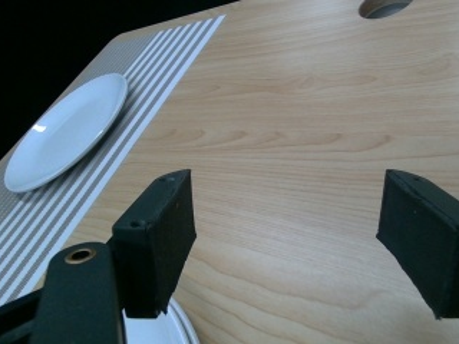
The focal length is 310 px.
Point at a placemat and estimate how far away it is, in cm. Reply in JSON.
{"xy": [16, 227], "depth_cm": 34.9}
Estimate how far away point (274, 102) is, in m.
0.28
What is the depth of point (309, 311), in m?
0.16
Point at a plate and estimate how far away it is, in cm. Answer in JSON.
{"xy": [69, 129], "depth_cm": 44.7}
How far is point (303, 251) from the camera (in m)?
0.18
